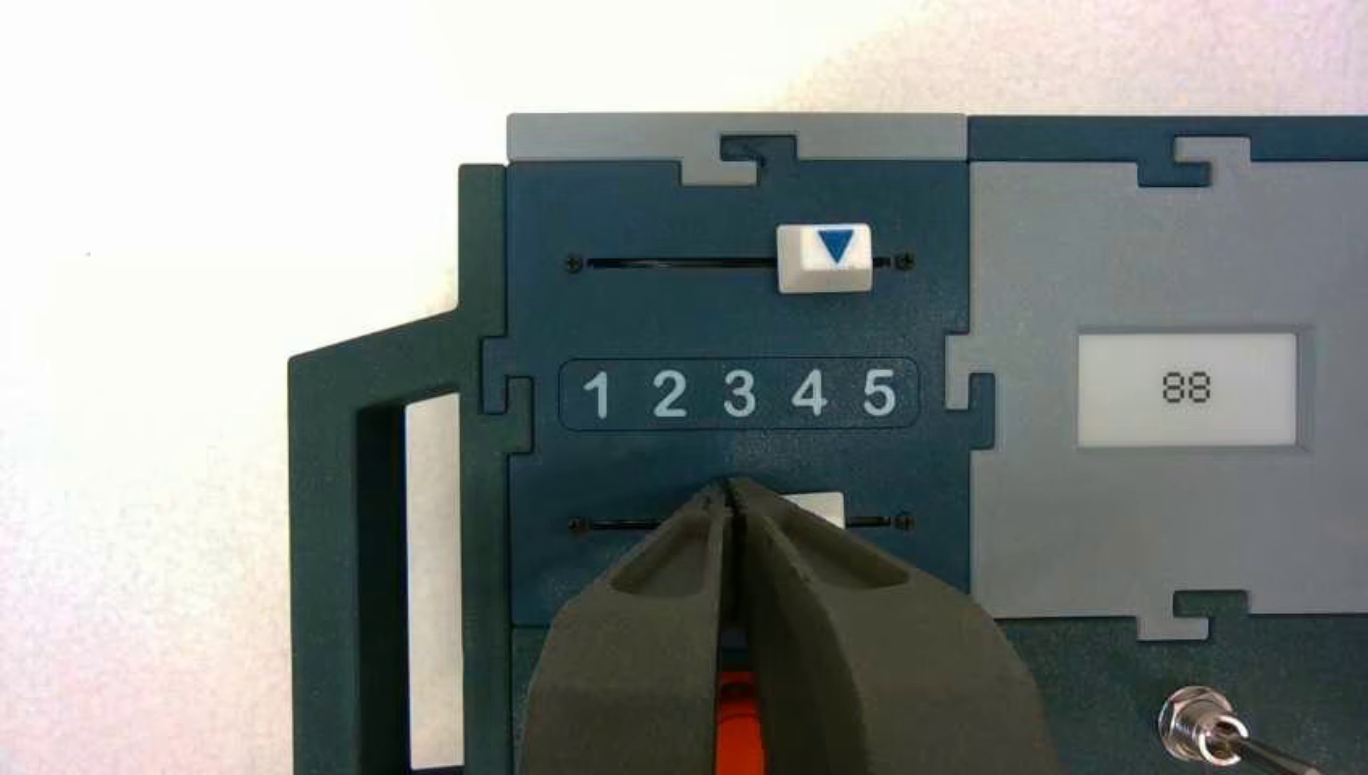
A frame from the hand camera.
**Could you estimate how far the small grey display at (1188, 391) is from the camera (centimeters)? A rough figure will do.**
15

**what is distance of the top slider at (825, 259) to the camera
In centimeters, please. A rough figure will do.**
14

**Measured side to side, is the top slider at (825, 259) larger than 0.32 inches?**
Yes.

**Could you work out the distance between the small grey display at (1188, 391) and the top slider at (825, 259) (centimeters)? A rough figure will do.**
9

